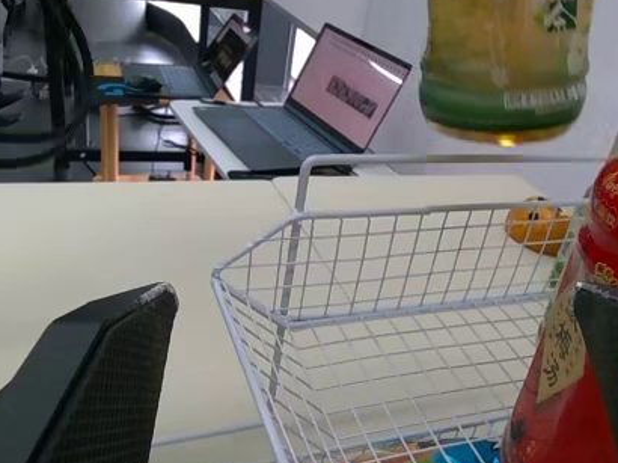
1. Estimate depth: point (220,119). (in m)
Around 1.162 m.
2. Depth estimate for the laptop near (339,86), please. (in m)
Roughly 1.155 m from the viewpoint.
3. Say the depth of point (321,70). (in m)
Roughly 1.201 m from the viewpoint.
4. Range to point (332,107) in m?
That's 1.158 m.
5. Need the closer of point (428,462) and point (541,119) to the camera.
Point (541,119) is closer to the camera.
